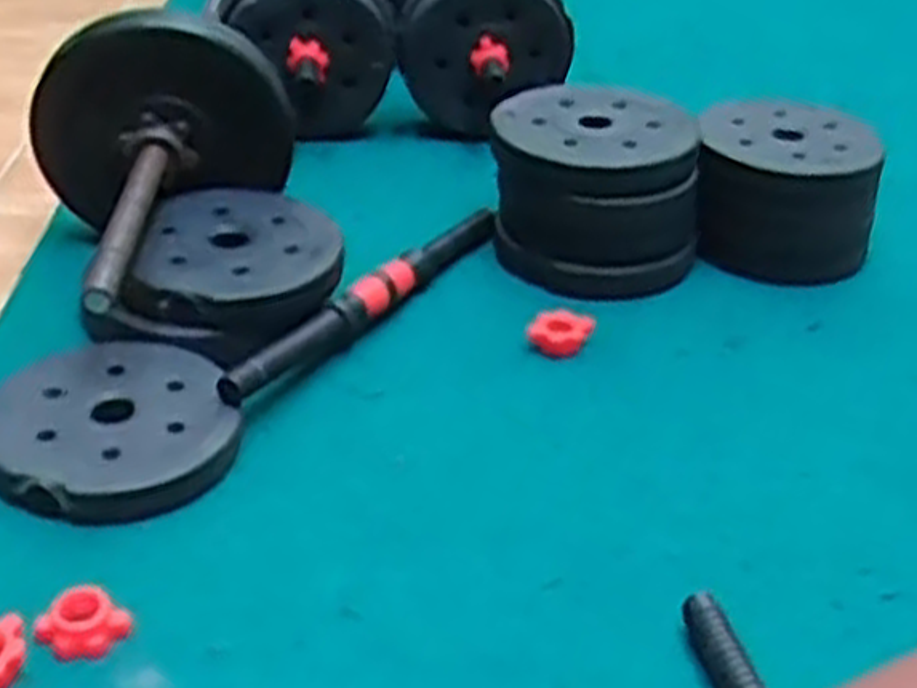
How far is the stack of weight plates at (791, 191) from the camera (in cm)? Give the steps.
Edges: (698, 191), (879, 191)
True span ≈ 16.8 cm
Span in the image = 879 - 698 = 181 px
Focal length ≈ 1270 px
Depth = focal length · true span / span in the image = 1270 · 16.8 / 181 = 117.9 cm
